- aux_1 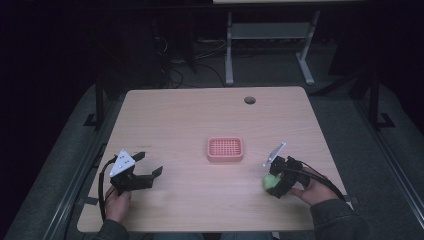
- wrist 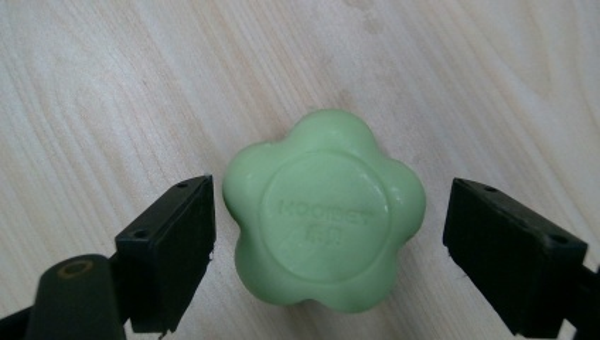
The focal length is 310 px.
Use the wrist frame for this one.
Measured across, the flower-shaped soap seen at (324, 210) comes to 6.2 centimeters.
